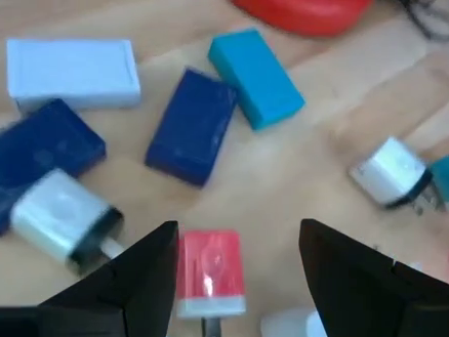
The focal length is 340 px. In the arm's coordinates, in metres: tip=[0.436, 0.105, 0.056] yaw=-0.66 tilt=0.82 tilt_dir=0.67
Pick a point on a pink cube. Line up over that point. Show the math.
Pink cube: at (209, 276)
Where the gripper would land: (220, 260)
Offset right in the image ≈ -0.005 m
Offset up in the image ≈ -0.006 m
Image right, in the arm's axes = (cos(yaw), sin(yaw)) = (cos(-0.66), sin(-0.66)) = (0.790, -0.613)
Image up, in the arm's axes = (-sin(yaw), cos(yaw)) = (0.613, 0.790)
Move = offset right * image right + offset up * image up = -0.005 * (0.790, -0.613) + (-0.006) * (0.613, 0.790) = (-0.008, -0.002) m
Target = tip + move = (0.436, 0.105) + (-0.008, -0.002) = (0.428, 0.103) m
Distance to move = sqrt((-0.008)^2 + (-0.002)^2) = 0.008 m
Lined up before the move (within 0.02 m)? 0.008 < 0.02, so yes
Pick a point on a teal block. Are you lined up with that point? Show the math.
Teal block: at (255, 62)
Where the gripper would land: (220, 260)
Offset right in the image ≈ 0.025 m
Offset up in the image ≈ 0.123 m
Image right, in the arm's axes = (cos(yaw), sin(yaw)) = (cos(-0.66), sin(-0.66)) = (0.790, -0.613)
Image up, in the arm's axes = (-sin(yaw), cos(yaw)) = (0.613, 0.790)
Move = offset right * image right + offset up * image up = 0.025 * (0.790, -0.613) + 0.123 * (0.613, 0.790) = (0.095, 0.082) m
Target = tip + move = (0.436, 0.105) + (0.095, 0.082) = (0.531, 0.187) m
Distance to move = sqrt(0.095^2 + 0.082^2) = 0.125 m
Lined up (within 0.02 m)? 0.125 >= 0.02, so no
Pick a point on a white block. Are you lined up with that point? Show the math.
White block: at (74, 71)
Where the gripper would land: (220, 260)
Offset right in the image ≈ -0.075 m
Offset up in the image ≈ 0.094 m
Image right, in the arm's axes = (cos(yaw), sin(yaw)) = (cos(-0.66), sin(-0.66)) = (0.790, -0.613)
Image up, in the arm's axes = (-sin(yaw), cos(yaw)) = (0.613, 0.790)
Move = offset right * image right + offset up * image up = -0.075 * (0.790, -0.613) + 0.094 * (0.613, 0.790) = (-0.002, 0.120) m
Target = tip + move = (0.436, 0.105) + (-0.002, 0.120) = (0.434, 0.225) m
Distance to move = sqrt((-0.002)^2 + 0.120^2) = 0.120 m
Lined up (within 0.02 m)? 0.120 >= 0.02, so no
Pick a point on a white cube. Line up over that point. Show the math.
White cube: at (65, 221)
Where the gripper would land: (220, 260)
Offset right in the image ≈ -0.063 m
Offset up in the image ≈ 0.012 m
Image right, in the arm's axes = (cos(yaw), sin(yaw)) = (cos(-0.66), sin(-0.66)) = (0.790, -0.613)
Image up, in the arm's axes = (-sin(yaw), cos(yaw)) = (0.613, 0.790)
Move = offset right * image right + offset up * image up = -0.063 * (0.790, -0.613) + 0.012 * (0.613, 0.790) = (-0.042, 0.048) m
Target = tip + move = (0.436, 0.105) + (-0.042, 0.048) = (0.394, 0.153) m
Distance to move = sqrt((-0.042)^2 + 0.048^2) = 0.064 m
Lined up before the move (within 0.02 m)? 0.064 >= 0.02, so no
